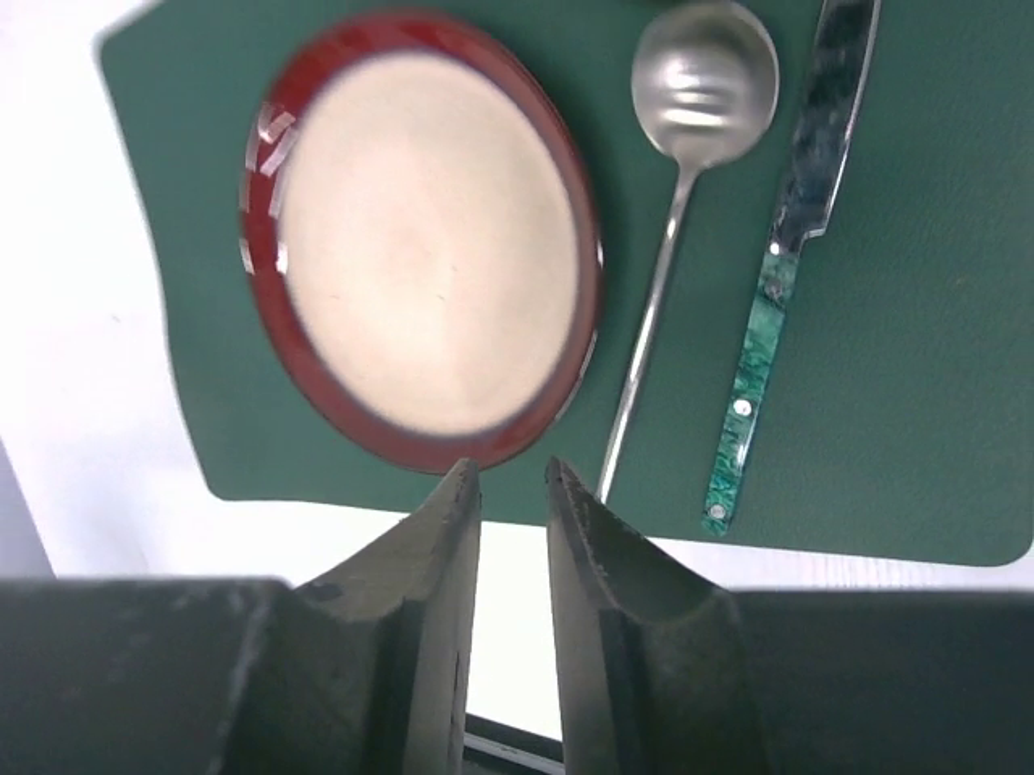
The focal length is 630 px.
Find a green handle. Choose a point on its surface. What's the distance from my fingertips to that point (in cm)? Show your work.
Where the fingertips would meet: pixel (512, 470), depth: about 14.9 cm
Green handle: pixel (777, 278), depth: about 21.8 cm
Forward = object depth - fingertip depth = 21.8 - 14.9 = 6.9 cm
Right of the fingertips: about 9.1 cm
Down from the fingertips: about -5.8 cm
Distance = sqrt(forward^2 + right^2 + down^2) = sqrt(6.9^2 + 9.1^2 + (-5.8)^2) = 12.8 cm
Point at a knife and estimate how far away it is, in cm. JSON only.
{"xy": [845, 36], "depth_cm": 19.2}
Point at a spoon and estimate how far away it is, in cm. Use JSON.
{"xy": [705, 68], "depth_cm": 19.8}
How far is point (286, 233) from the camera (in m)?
0.326
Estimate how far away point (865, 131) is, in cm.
19.8
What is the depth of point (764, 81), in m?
0.196
